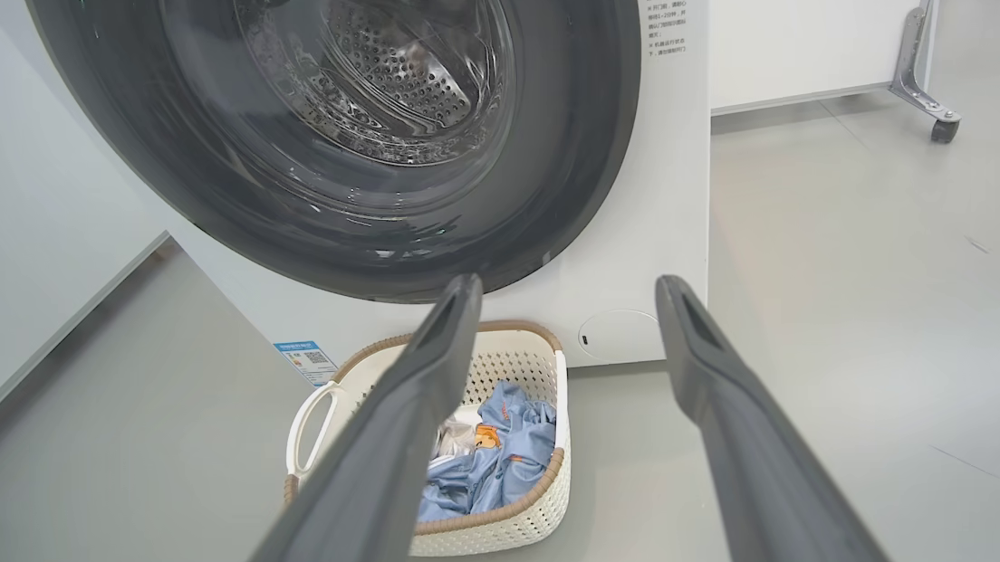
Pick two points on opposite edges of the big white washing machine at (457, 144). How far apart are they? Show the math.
True size: about 53.5 cm
Edges: (108, 144), (708, 144)
Size in the image = 708 - 108 = 600 px
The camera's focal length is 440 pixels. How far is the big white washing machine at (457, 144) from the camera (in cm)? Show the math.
Depth = focal length * true size / size in the image = 440 * 53.5 / 600 = 39.2 cm
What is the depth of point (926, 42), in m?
0.910
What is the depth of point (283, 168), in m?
0.434
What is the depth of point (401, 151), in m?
0.449
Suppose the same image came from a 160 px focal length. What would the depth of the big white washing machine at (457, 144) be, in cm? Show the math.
Depth = focal length * true size / size in the image = 160 * 53.5 / 600 = 14.3 cm
